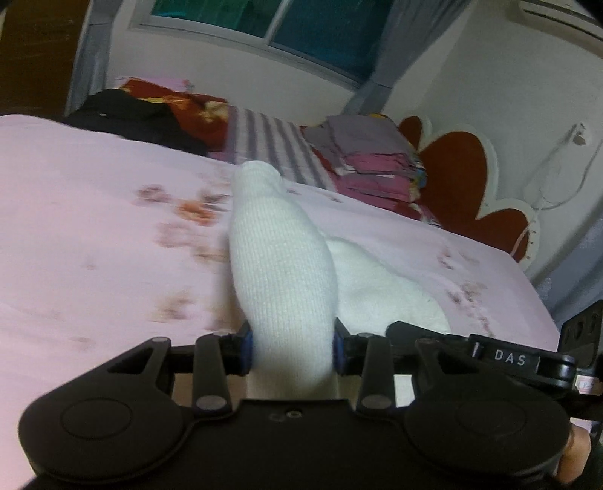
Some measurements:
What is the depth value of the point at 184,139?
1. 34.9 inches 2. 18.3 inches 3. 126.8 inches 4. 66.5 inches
1
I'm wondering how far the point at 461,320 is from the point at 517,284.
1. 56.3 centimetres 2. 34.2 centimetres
1
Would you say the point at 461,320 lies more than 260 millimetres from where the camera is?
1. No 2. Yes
2
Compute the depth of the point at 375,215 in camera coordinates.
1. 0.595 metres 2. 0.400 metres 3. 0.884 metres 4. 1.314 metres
1
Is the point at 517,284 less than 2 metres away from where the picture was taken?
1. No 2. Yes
2
